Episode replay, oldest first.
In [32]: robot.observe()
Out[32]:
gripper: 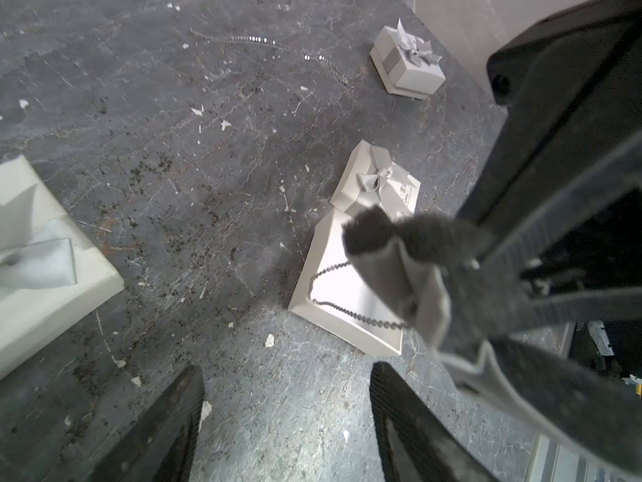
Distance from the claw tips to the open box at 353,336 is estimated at 102 mm.
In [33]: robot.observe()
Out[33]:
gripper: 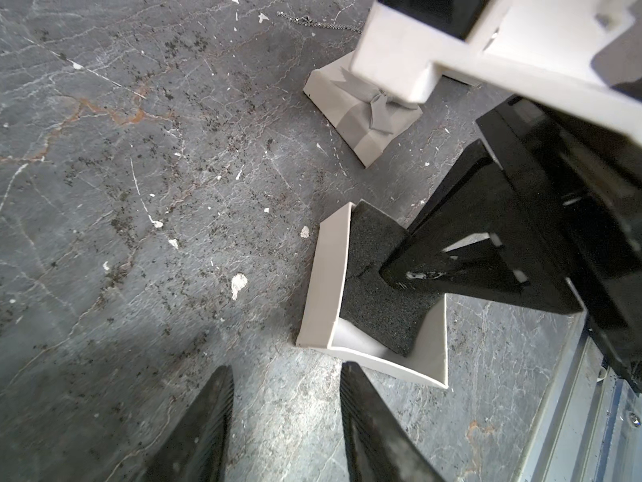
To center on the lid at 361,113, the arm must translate right.
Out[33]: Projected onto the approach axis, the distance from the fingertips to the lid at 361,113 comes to 144 mm.
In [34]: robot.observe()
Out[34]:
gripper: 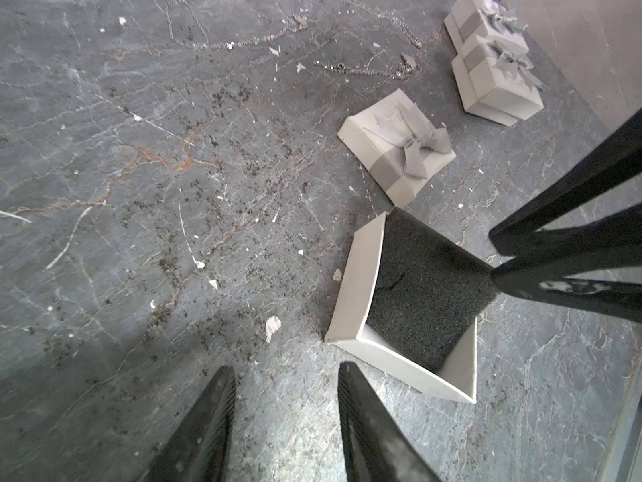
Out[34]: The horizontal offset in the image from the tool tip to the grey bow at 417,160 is 94 mm right.
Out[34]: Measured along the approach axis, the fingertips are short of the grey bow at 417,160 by 133 mm.
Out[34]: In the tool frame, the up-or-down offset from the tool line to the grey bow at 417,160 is 42 mm up.
